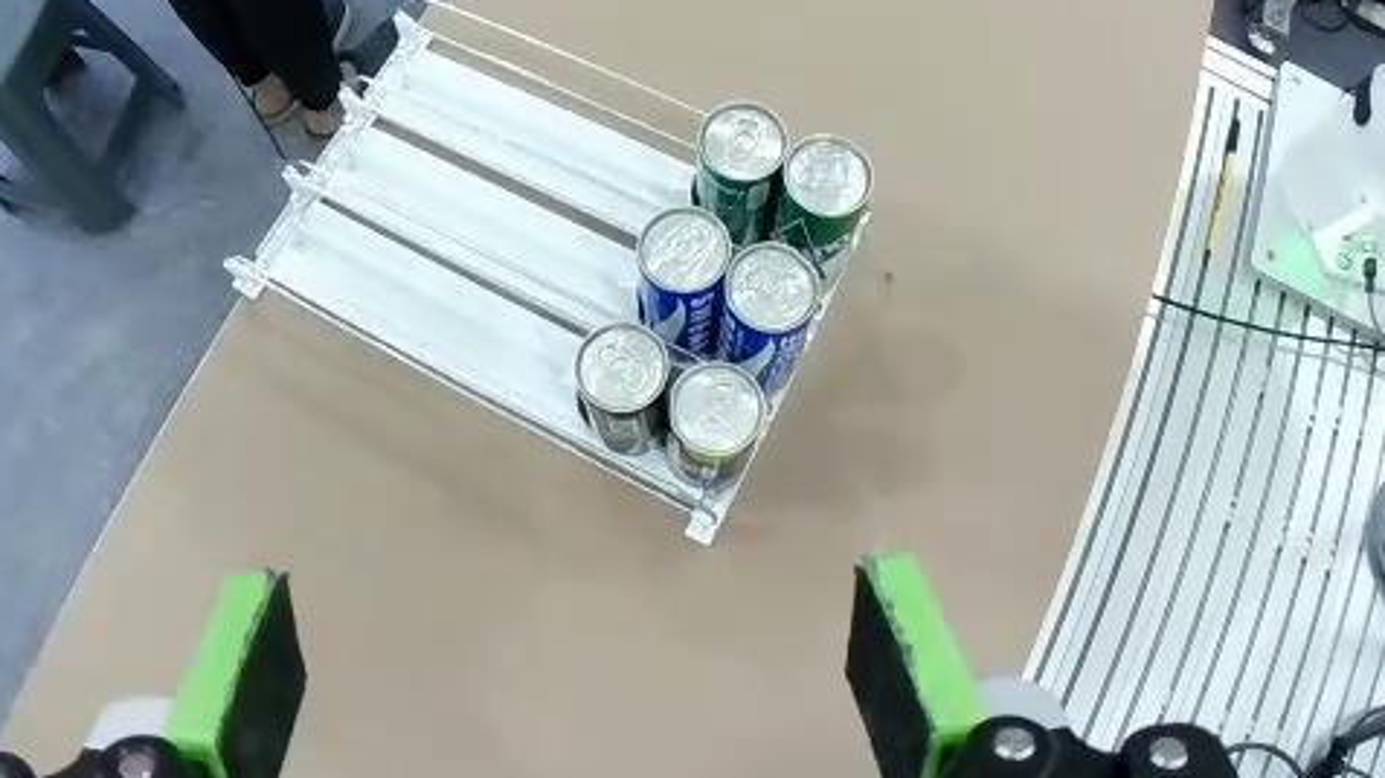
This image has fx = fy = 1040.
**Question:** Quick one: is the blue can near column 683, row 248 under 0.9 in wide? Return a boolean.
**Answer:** false

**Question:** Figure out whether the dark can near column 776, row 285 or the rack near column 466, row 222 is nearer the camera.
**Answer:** dark can

